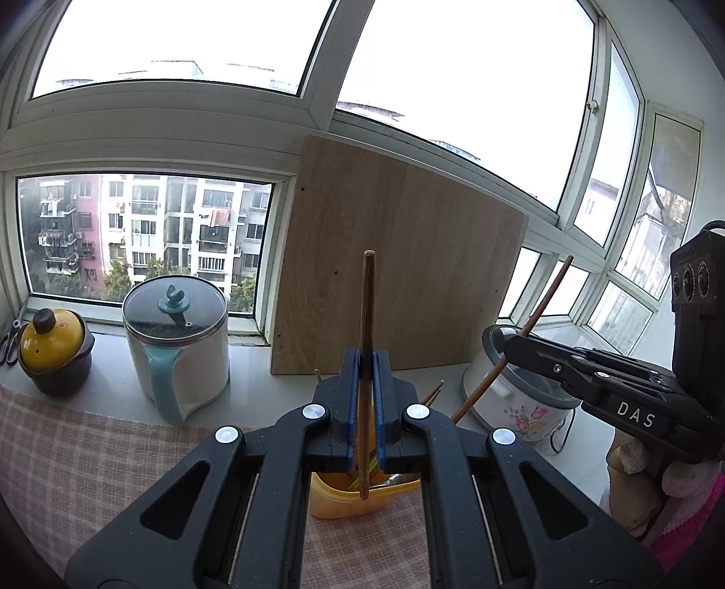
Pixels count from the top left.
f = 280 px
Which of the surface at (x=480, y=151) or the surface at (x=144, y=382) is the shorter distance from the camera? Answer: The surface at (x=144, y=382).
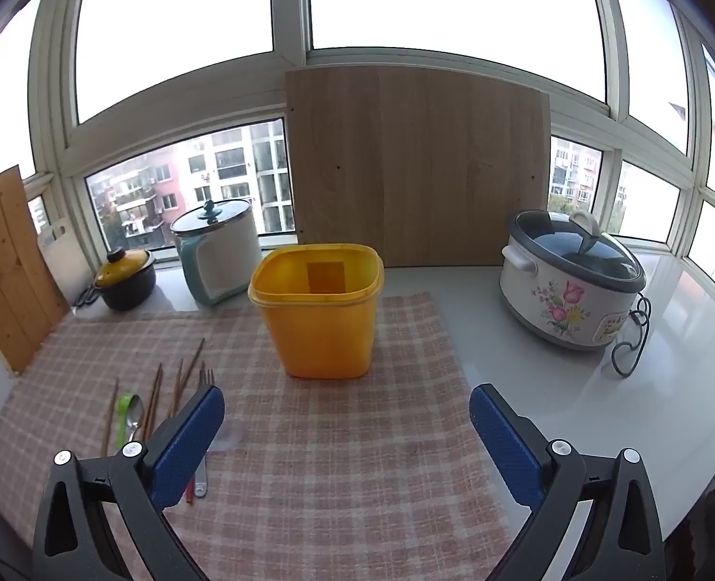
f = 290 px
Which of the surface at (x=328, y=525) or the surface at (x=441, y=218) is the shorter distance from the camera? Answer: The surface at (x=328, y=525).
